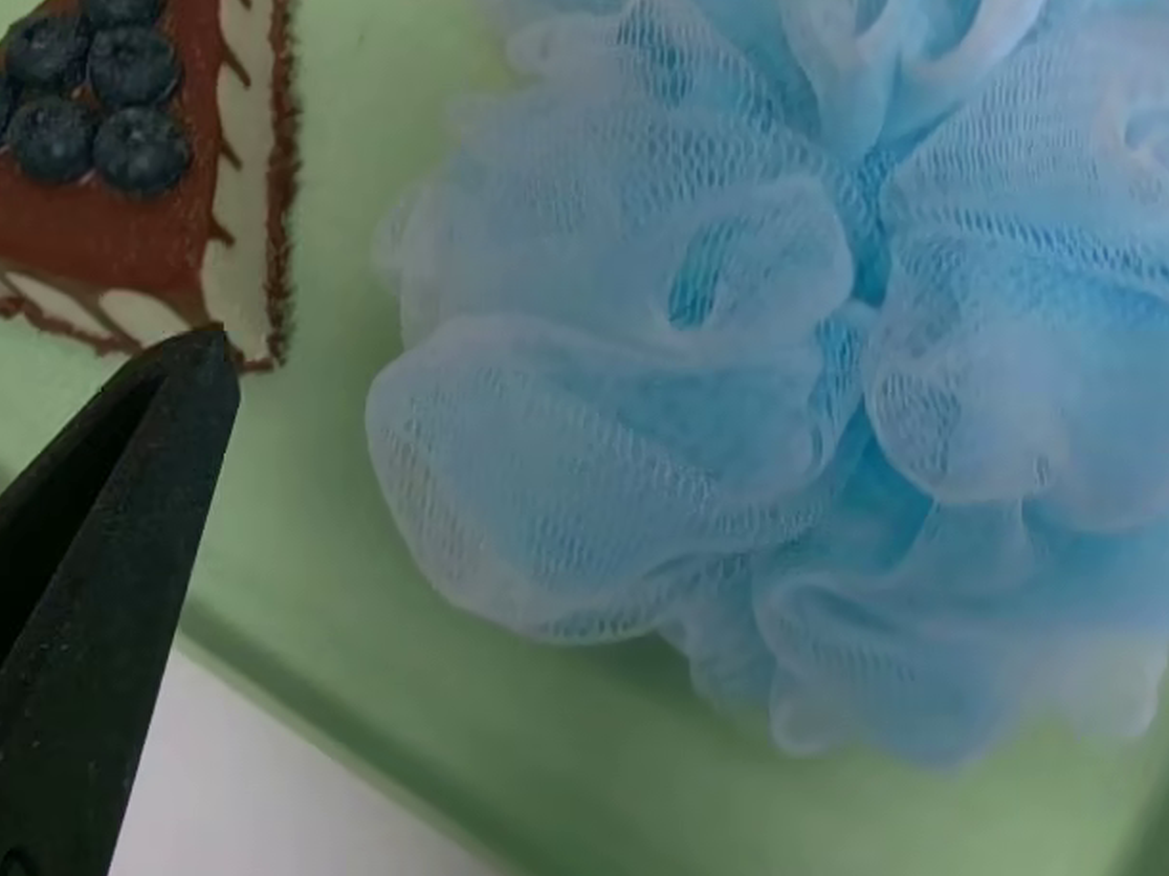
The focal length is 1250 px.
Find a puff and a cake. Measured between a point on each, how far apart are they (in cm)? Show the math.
Puff: pixel (879, 274), depth ≈ 14.8 cm
Cake: pixel (115, 131), depth ≈ 21.0 cm
Difference across the image ≈ 12.0 cm
Depth difference = 21.0 - 14.8 = 6.2 cm
Total distance = √(difference across the image² + depth difference²) = √(12.0² + 6.2²) = 13.5 cm
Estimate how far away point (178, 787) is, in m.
0.24
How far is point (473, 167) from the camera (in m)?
0.17
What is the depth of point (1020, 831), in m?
0.22
